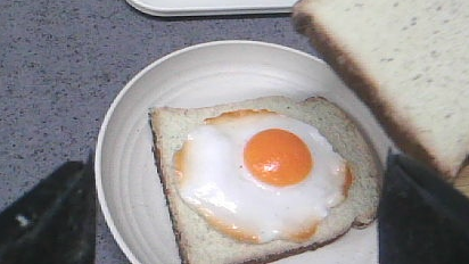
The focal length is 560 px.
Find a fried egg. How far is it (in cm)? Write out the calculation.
Pixel: (258, 171)
Edges: (205, 122), (316, 227)
Size in pixels = sqrt((316 - 205)**2 + (227 - 122)**2) = 153 px
Physical size ~ 9.0 cm
Depth = focal length * physical size / size in pixels = 560 * 9.0 / 153 = 32.9 cm
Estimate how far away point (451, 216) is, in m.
0.085
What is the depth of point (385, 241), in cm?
10.6
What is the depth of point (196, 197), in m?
0.310
